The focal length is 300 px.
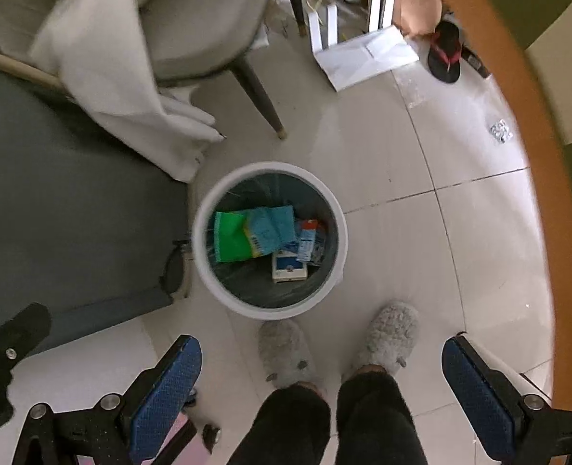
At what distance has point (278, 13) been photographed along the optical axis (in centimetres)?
71.0

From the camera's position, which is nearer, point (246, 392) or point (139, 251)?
point (139, 251)

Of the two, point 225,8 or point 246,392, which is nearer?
point 225,8

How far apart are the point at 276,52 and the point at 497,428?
855 millimetres

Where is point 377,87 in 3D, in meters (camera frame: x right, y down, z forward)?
(0.215, -0.364, 0.654)

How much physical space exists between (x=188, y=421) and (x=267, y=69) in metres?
0.956

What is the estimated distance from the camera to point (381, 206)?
0.655m

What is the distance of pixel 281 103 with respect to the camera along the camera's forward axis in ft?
2.304

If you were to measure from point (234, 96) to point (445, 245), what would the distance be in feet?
2.131

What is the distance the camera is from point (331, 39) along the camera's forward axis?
24.72 inches

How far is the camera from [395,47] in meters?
0.622

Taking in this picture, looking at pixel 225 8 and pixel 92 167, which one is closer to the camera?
pixel 225 8

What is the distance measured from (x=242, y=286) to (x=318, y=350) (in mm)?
296

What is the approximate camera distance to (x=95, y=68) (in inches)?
11.49

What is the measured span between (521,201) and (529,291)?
9.44 inches

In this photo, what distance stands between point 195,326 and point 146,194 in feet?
1.204

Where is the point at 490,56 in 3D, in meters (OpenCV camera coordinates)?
(0.148, -0.139, 0.156)

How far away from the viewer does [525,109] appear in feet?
0.476

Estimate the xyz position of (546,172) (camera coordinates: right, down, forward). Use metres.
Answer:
(0.176, -0.046, 0.144)

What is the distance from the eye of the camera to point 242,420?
0.718 metres

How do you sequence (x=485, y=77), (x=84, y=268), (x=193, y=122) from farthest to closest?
(x=485, y=77)
(x=193, y=122)
(x=84, y=268)

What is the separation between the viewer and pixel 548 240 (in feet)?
0.506

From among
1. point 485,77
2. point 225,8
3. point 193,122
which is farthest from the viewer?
point 485,77
